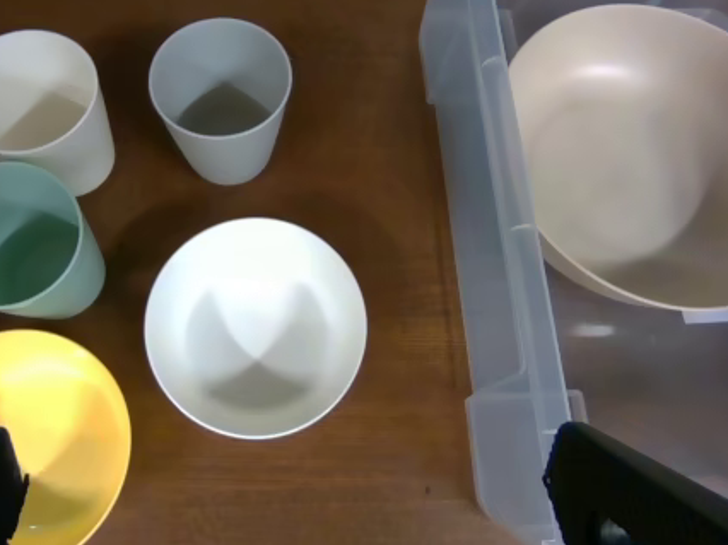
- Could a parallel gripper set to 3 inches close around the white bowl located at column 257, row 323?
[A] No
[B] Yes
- [A]
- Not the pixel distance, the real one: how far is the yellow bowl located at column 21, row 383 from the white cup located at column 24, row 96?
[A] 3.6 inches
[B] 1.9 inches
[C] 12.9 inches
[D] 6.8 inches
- [D]
